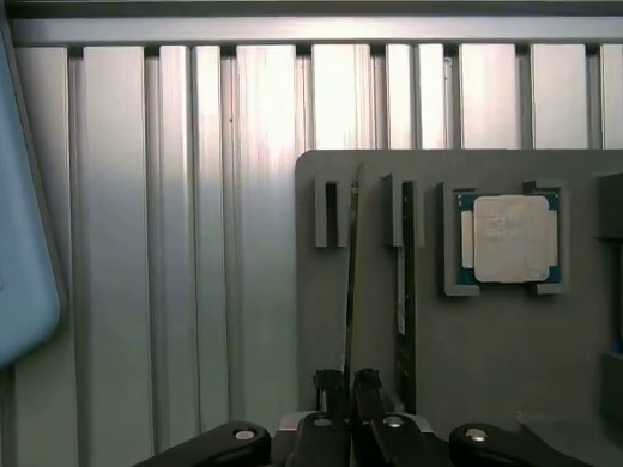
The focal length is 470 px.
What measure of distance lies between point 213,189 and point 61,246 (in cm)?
8.4

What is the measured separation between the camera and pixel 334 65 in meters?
0.253

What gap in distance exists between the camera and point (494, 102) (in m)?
0.255

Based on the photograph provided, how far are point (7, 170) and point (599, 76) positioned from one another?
30.8 cm

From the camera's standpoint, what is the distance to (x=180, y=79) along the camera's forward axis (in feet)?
0.820

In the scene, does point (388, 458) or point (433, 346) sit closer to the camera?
point (388, 458)

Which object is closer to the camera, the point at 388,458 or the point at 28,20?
the point at 388,458

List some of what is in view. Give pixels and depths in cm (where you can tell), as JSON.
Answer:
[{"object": "ram", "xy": [354, 264]}, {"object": "grey holder", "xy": [495, 361], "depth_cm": 24.6}]

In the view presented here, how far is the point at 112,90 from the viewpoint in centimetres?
24.8

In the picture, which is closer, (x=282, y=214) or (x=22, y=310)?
(x=22, y=310)

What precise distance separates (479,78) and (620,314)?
0.482ft

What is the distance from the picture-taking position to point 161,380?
0.247 meters

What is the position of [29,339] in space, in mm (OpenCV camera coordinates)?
(-127, 48, 210)

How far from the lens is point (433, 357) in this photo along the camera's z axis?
0.244 meters

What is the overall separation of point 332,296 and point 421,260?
5.0 centimetres

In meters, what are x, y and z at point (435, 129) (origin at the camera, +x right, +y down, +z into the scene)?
(0.067, -0.056, 0.254)

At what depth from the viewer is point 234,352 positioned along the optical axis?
248 mm

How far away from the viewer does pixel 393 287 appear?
0.801 ft
